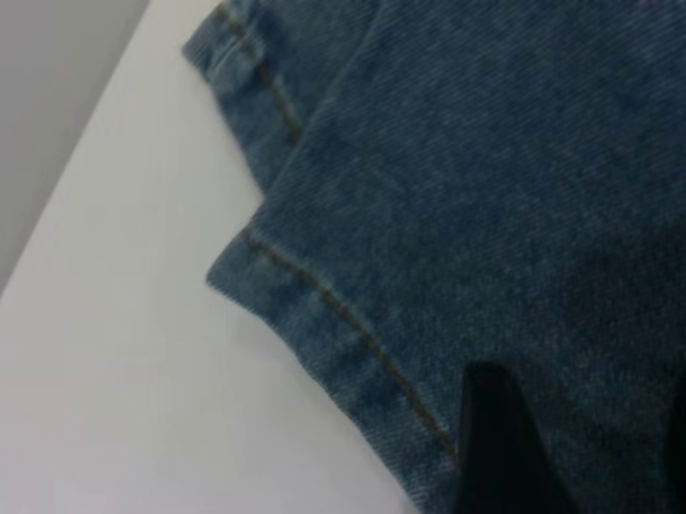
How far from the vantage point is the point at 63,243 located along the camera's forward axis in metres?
0.193

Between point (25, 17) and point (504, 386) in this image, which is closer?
point (504, 386)

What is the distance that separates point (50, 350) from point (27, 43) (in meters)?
0.098

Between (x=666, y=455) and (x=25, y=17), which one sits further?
(x=25, y=17)

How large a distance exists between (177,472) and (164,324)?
1.49 inches

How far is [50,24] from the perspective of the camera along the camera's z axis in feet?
0.677

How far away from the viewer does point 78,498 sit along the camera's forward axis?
0.182 metres

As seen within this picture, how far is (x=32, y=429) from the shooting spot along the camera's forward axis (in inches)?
7.54

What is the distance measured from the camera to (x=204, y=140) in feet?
0.570

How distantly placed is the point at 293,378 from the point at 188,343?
0.032 meters

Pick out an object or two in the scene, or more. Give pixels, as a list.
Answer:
- hem (323,311)

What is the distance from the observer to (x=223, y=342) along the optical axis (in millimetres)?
166

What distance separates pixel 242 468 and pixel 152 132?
9.3 cm

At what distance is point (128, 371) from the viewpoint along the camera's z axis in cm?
17.8

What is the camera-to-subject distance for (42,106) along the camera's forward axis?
0.206 m

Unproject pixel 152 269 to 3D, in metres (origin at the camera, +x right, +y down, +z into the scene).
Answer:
(-0.053, 0.001, 0.177)

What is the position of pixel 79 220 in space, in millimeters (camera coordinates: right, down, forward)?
(-78, -13, 191)

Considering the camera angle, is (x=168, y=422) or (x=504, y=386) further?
(x=168, y=422)
